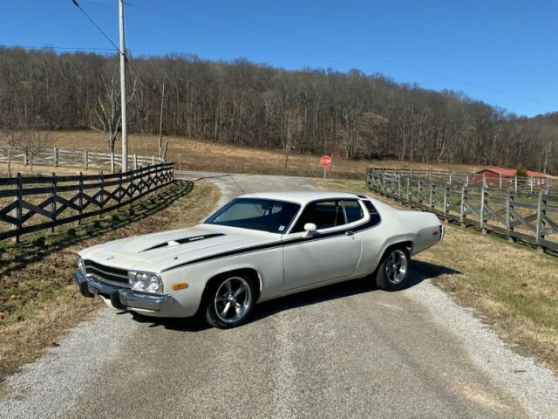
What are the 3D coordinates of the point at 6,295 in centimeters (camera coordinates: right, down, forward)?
(-354, 112, 645)

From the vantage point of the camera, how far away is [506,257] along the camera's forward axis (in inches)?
431

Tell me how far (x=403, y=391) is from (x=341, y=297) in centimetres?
285

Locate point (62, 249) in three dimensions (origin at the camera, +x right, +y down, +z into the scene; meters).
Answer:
(-4.21, 0.77, 9.66)

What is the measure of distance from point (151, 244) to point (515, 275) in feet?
22.7

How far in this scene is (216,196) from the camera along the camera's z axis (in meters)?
23.1

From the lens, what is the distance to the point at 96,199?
14898 millimetres

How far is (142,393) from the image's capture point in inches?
148

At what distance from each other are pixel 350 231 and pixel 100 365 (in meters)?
3.47

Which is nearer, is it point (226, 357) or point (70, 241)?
point (226, 357)

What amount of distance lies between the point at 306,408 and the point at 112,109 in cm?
3410

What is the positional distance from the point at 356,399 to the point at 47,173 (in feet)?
93.4

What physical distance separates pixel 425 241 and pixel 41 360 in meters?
5.52

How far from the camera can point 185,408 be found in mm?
3551

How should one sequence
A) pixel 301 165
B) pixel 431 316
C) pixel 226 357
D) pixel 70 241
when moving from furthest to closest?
pixel 301 165, pixel 70 241, pixel 431 316, pixel 226 357

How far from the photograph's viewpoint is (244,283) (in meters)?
5.39

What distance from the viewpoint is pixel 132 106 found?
168 ft

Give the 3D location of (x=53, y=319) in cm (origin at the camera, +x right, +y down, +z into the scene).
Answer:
(-255, 124, 562)

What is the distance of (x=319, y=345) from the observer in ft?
16.1

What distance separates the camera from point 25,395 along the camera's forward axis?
3713 millimetres

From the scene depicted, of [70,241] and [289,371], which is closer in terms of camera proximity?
[289,371]

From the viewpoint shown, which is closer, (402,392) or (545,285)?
(402,392)

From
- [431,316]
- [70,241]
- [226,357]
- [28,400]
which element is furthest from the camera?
[70,241]
